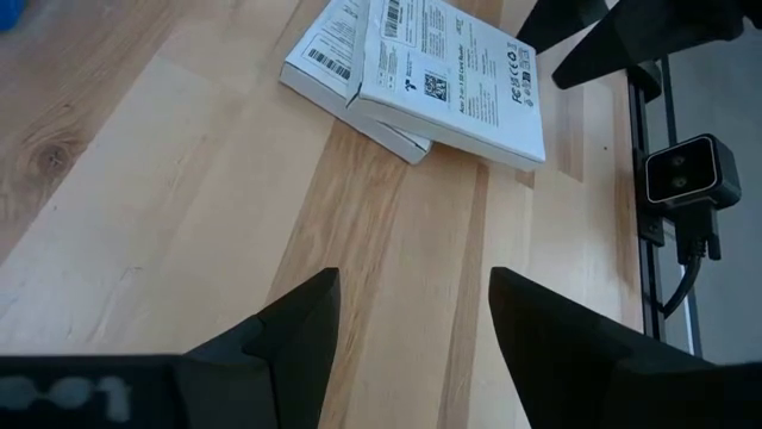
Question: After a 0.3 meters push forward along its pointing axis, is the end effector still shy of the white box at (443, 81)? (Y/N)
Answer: N

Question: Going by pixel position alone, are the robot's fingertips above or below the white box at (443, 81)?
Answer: below

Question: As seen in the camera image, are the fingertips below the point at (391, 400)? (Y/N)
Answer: N

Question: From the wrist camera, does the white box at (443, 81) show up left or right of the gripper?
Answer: right

